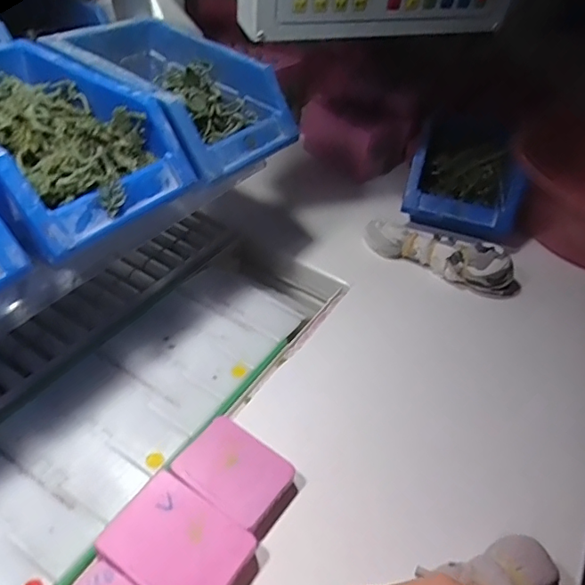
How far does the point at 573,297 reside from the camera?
21.08 inches

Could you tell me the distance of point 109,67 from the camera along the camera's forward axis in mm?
383

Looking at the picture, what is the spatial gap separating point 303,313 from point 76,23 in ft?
1.23

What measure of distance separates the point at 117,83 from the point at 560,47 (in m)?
0.68

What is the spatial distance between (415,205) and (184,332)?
11.80 inches

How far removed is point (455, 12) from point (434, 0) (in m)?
0.03

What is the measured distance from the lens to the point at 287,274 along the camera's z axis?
53.6cm

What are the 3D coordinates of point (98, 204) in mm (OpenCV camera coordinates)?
(-121, -55, 320)

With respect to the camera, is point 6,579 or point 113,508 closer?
point 6,579

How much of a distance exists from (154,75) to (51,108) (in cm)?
16.6

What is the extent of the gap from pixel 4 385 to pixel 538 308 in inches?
19.61

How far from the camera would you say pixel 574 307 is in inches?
20.74

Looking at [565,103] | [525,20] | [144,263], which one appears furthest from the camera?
[565,103]

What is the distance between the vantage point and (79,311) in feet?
1.46

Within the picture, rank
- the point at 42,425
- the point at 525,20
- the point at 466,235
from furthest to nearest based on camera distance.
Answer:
the point at 525,20
the point at 466,235
the point at 42,425

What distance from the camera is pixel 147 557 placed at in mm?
297

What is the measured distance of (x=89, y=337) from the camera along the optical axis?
42.7 cm

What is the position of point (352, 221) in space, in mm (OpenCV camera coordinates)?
(76, -91, 654)

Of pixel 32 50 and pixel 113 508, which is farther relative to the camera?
pixel 32 50

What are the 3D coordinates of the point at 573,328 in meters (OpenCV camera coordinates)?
(0.288, 0.036, 0.521)

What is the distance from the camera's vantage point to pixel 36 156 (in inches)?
12.93

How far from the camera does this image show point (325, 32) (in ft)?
1.42

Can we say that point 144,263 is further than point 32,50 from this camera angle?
Yes
